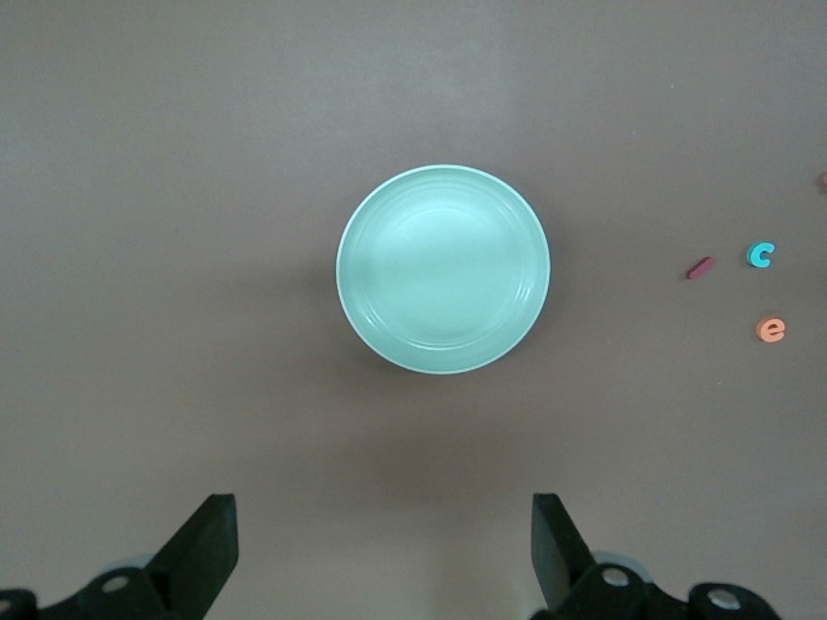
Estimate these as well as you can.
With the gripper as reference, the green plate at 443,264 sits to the right.
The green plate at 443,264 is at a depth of 48 cm.
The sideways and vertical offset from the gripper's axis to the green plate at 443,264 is 3 cm right and 8 cm up.
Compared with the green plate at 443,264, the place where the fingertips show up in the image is lower.
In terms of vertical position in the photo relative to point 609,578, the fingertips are further up.
